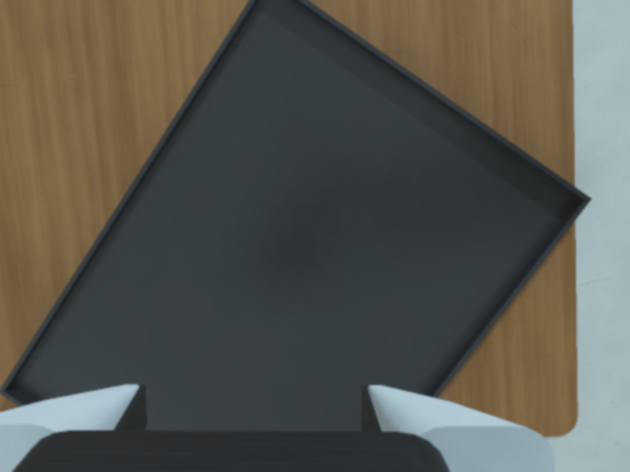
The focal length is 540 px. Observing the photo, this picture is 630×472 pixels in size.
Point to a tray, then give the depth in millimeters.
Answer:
(299, 241), 272 millimeters

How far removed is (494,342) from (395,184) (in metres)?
0.096

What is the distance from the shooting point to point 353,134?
26.6cm

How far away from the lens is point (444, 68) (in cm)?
26.6

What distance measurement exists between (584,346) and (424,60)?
0.538 ft

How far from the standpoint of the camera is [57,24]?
10.29 inches

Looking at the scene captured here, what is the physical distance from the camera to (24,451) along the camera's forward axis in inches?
4.09

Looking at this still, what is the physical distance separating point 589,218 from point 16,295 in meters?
0.295

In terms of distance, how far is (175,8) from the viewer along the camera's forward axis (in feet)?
0.857

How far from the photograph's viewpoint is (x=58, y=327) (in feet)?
0.906

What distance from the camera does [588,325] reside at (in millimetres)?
283

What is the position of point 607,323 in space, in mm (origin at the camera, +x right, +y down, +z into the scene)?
(146, 44, 283)

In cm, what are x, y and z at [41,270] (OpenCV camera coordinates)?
(-14.3, 1.8, 27.6)

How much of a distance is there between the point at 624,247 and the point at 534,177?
0.188 feet

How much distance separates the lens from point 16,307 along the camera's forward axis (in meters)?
0.278
